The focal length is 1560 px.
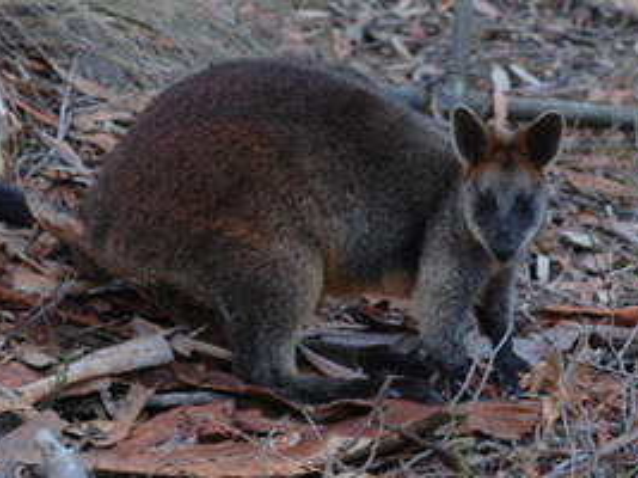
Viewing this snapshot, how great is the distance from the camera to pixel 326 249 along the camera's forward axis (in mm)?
4410

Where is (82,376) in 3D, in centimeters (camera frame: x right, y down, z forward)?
(-61, 36, 404)

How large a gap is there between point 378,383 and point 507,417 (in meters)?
0.45

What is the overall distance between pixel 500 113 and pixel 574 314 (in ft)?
6.47

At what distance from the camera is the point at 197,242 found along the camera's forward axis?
4.28 meters

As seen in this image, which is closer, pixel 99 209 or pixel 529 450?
pixel 529 450

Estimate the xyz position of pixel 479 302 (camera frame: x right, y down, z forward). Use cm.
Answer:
(48, 19, 466)

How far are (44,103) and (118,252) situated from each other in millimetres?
1872

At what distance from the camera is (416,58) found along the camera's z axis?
25.5ft

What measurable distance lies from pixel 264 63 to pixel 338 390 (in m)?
1.05

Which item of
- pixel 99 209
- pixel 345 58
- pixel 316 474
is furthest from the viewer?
pixel 345 58

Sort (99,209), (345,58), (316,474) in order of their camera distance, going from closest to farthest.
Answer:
(316,474) < (99,209) < (345,58)

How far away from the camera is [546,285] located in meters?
5.39

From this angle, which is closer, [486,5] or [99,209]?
[99,209]

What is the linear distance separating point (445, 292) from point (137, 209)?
90 centimetres

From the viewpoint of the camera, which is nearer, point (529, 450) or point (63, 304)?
point (529, 450)

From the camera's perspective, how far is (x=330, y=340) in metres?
4.82

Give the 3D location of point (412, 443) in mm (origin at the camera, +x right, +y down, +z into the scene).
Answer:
(236, 517, 3945)

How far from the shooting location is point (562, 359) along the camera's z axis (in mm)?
4635

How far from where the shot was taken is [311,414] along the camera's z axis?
13.7ft

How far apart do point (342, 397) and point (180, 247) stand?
0.61 meters

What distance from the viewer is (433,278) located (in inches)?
175

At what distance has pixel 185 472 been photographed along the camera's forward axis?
3606 mm
